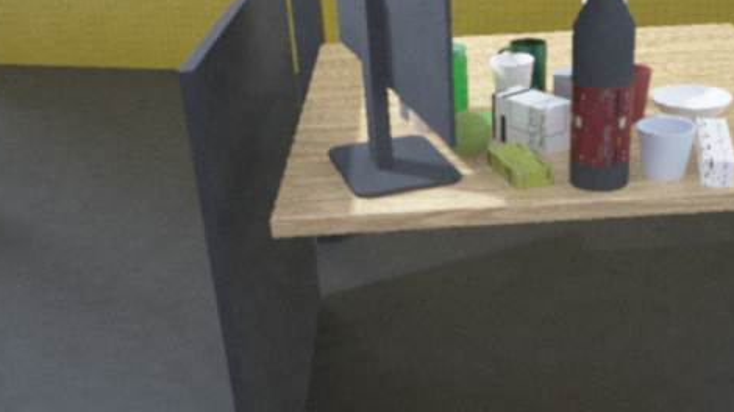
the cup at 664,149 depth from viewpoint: 1.28 m
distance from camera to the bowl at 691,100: 1.59 m
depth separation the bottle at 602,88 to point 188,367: 1.03 m
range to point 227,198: 1.36 m
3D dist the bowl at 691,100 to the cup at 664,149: 0.36 m
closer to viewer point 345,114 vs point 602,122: point 602,122
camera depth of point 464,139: 1.42 m
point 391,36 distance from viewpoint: 1.30 m
